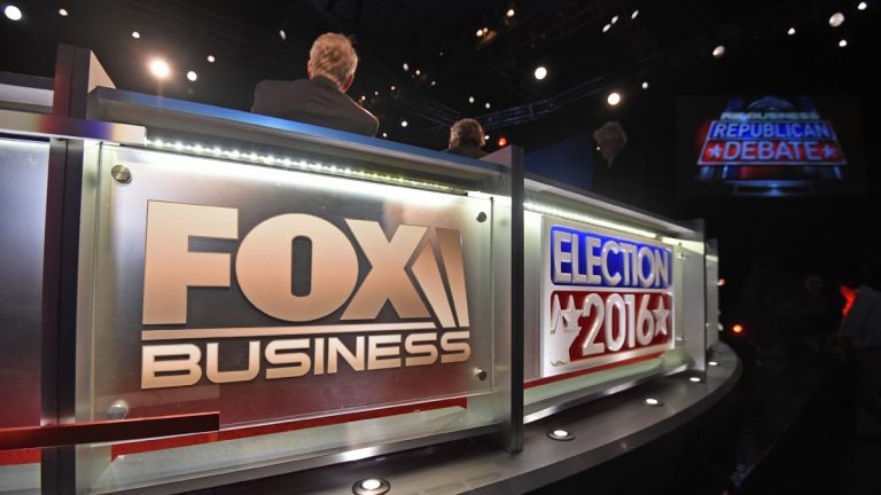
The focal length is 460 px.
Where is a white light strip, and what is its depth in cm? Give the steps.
Pixel: (294, 164)
Endpoints: (145, 141), (454, 189)
Apparent span = sqrt((454 - 145)**2 + (189 - 141)**2) = 313 px
Real span ~ 92.8 cm
Distance = focal length * real span / apparent span = 460 * 92.8 / 313 = 136.4 cm
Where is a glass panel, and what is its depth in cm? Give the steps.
Pixel: (281, 312)
Endpoints: (82, 305), (491, 319)
Apparent span = sqrt((491 - 82)**2 + (319 - 305)**2) = 409 px
Real span ~ 121.9 cm
Distance = focal length * real span / apparent span = 460 * 121.9 / 409 = 137.1 cm
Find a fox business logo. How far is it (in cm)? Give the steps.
Pixel: (320, 299)
Endpoints: (143, 295), (467, 299)
Apparent span = sqrt((467 - 143)**2 + (299 - 295)**2) = 324 px
Real span ~ 98.8 cm
Distance = focal length * real span / apparent span = 460 * 98.8 / 324 = 140.3 cm
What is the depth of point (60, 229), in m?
1.086
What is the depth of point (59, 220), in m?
1.085
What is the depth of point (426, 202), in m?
1.623
